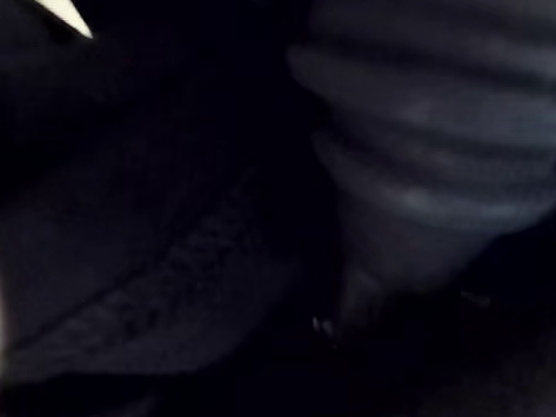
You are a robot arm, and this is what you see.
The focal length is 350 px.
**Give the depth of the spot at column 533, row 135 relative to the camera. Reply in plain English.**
The z-distance from the camera to the spot at column 533, row 135 is 56 millimeters.

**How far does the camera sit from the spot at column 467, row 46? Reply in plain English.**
From the viewpoint of this photo, the spot at column 467, row 46 is 53 millimeters away.

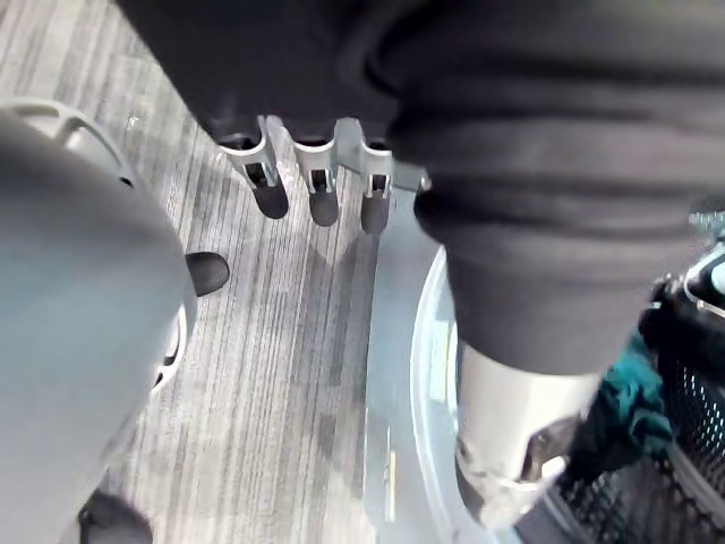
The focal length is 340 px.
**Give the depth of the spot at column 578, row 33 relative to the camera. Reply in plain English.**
The z-distance from the camera to the spot at column 578, row 33 is 41 millimeters.

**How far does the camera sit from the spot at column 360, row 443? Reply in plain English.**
From the viewpoint of this photo, the spot at column 360, row 443 is 639 millimeters away.

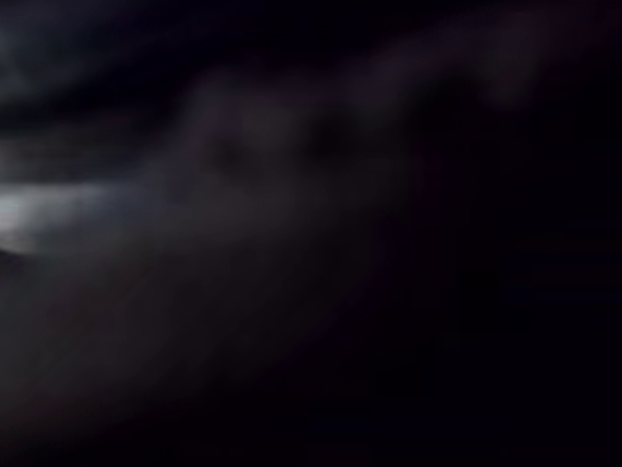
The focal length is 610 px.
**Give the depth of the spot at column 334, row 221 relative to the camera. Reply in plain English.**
The z-distance from the camera to the spot at column 334, row 221 is 72 millimeters.

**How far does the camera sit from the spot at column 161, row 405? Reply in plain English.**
From the viewpoint of this photo, the spot at column 161, row 405 is 68 millimeters away.

